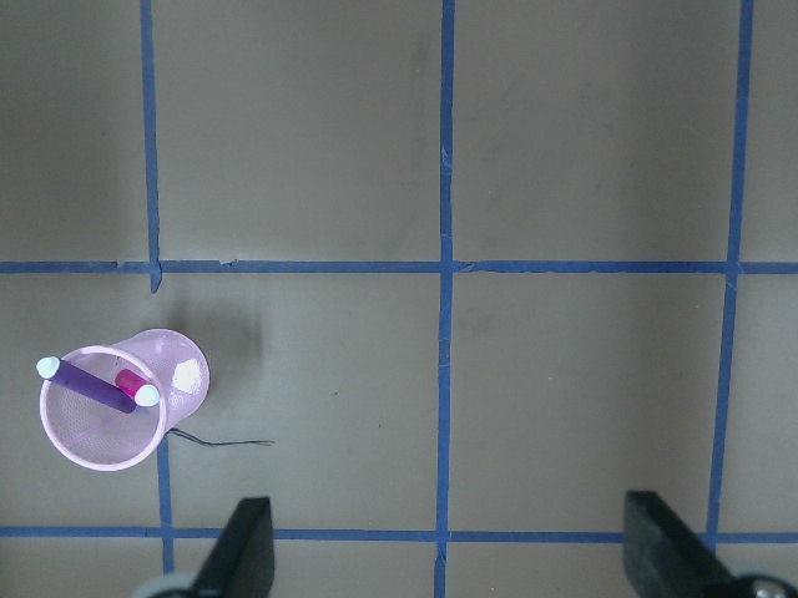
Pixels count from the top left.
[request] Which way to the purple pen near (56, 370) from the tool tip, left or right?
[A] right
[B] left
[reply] [B] left
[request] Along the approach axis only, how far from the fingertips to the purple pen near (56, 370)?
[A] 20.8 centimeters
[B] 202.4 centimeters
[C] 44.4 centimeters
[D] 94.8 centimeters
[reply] [A] 20.8 centimeters
